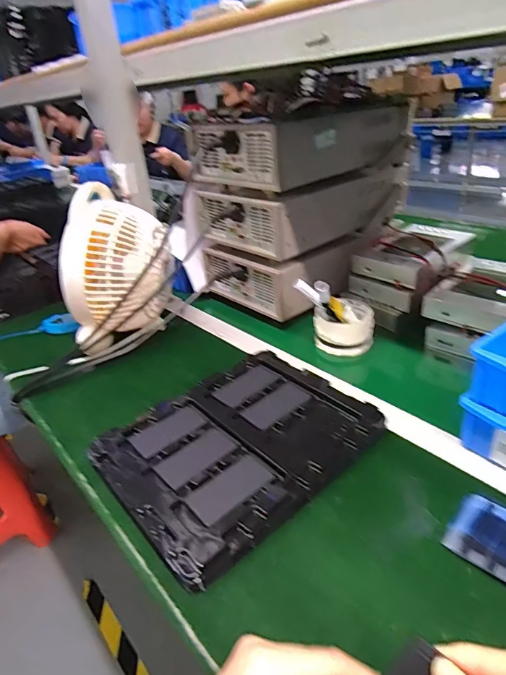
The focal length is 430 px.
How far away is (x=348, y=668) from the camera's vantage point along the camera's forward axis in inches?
8.98

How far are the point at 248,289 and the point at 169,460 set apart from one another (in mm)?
393

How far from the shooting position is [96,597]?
1136 mm

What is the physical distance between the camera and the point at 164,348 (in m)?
0.73

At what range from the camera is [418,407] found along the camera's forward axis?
0.74 metres

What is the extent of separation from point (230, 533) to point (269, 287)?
457 millimetres

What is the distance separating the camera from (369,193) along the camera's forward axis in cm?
77.7

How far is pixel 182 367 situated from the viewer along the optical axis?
0.72 meters

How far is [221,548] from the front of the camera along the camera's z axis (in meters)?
0.38

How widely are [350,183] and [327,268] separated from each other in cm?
15.0

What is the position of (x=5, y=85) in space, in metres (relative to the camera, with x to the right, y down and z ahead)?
(-0.803, -0.817, 1.399)

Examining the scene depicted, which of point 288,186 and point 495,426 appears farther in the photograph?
point 288,186

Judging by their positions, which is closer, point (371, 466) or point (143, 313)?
point (371, 466)

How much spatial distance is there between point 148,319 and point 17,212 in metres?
0.74

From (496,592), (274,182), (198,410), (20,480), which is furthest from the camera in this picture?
(20,480)

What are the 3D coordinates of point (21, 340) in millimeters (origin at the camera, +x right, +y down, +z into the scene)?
(-426, 6, 793)

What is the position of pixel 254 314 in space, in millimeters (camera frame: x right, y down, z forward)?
(2, -43, 816)

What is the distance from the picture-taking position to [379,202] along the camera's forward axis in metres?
0.79

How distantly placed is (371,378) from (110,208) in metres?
0.52

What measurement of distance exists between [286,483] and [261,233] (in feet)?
1.37

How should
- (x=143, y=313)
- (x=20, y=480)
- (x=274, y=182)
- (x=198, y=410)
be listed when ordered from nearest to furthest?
(x=198, y=410)
(x=274, y=182)
(x=143, y=313)
(x=20, y=480)

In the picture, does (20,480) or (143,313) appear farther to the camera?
(20,480)

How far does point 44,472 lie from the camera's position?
1.54 metres
